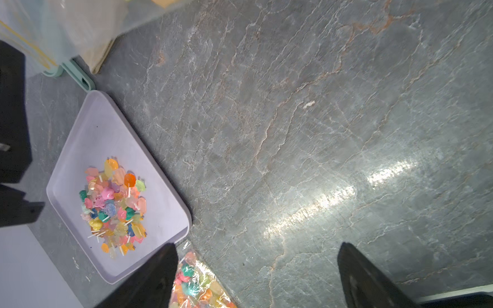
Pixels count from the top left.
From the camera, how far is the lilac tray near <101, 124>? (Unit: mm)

It's 337 mm away.

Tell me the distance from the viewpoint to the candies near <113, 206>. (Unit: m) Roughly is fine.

0.39 m, roughly.

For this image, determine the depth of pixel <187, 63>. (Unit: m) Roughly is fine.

The camera is 0.24 m from pixel <187, 63>.

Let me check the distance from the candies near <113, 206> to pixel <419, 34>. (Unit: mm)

My estimate is 508 mm.

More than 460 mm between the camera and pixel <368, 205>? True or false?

false

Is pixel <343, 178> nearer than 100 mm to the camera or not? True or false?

false

